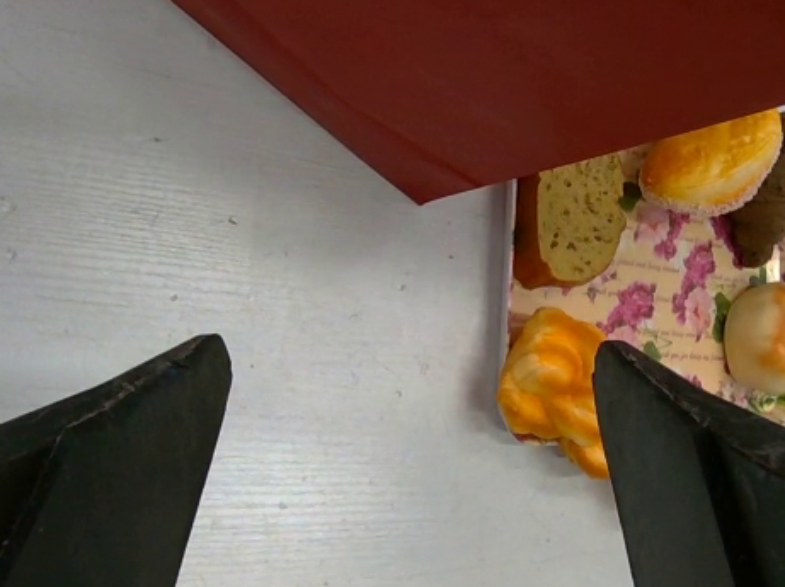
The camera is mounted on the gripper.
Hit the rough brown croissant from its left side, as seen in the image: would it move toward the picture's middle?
no
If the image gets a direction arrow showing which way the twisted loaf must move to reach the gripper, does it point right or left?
left
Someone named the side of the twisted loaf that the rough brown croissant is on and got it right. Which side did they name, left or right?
right
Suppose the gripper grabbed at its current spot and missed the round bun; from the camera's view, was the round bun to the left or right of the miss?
right
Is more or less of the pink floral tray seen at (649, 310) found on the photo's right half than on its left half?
more
